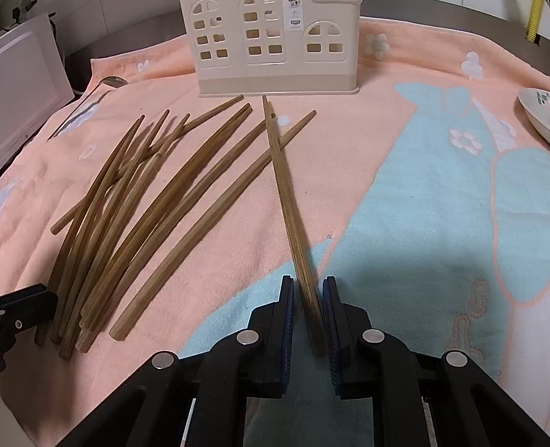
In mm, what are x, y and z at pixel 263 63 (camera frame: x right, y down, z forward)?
(-16, -169, 257)

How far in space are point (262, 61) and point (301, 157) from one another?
0.456 ft

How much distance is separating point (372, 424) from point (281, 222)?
0.12 metres

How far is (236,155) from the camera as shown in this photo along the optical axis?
0.21 metres

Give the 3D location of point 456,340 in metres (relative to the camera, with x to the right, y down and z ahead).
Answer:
(0.083, 0.056, 0.099)

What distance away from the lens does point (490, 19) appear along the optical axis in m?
0.21

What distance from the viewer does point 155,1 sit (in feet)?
1.13

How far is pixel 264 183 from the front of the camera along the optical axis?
18.5 cm

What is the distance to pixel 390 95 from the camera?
10.32 inches

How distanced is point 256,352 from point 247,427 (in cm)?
5.2

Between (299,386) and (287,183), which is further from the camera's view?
(287,183)

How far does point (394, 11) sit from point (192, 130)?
31.6cm

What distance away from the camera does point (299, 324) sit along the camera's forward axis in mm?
119

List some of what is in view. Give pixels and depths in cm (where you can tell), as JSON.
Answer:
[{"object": "white appliance", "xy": [6, 91]}, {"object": "holder", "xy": [278, 42], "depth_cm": 23.5}]

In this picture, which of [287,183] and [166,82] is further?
[166,82]

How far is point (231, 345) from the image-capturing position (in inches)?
2.88

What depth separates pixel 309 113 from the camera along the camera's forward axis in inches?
9.45

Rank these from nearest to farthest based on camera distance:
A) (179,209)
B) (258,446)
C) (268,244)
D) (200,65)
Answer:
(258,446) → (268,244) → (179,209) → (200,65)
